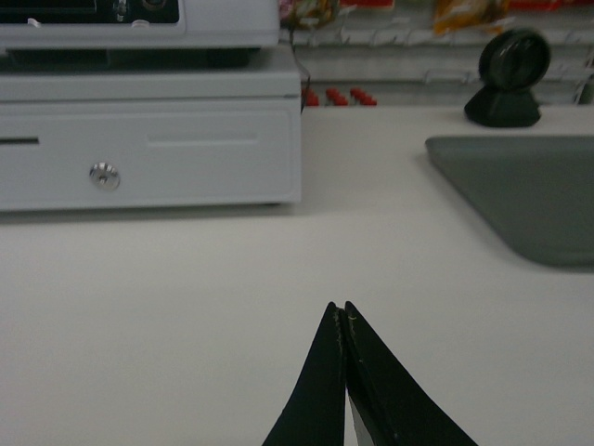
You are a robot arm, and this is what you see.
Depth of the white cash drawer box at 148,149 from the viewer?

26.2 centimeters

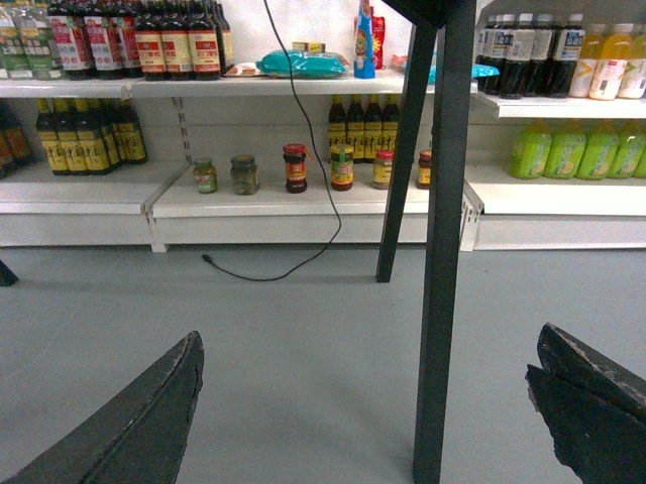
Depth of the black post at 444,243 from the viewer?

53.5 centimeters

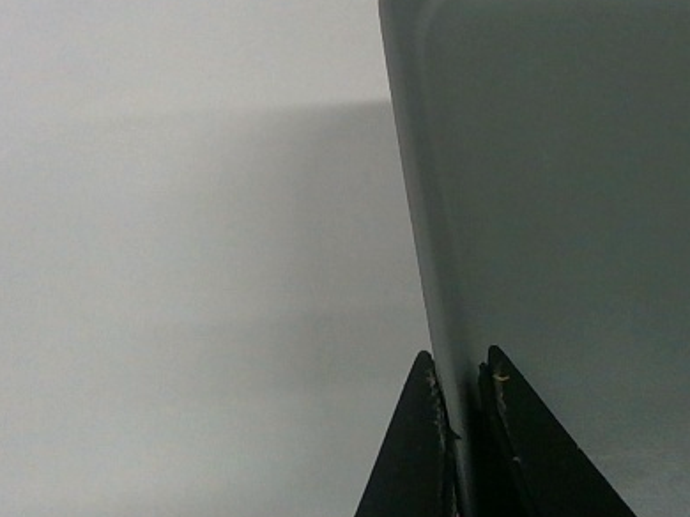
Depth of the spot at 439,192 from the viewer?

12.0 centimeters

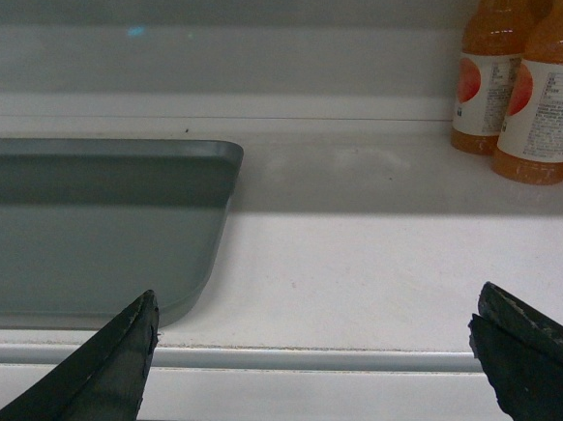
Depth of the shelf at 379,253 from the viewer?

26.6 centimeters

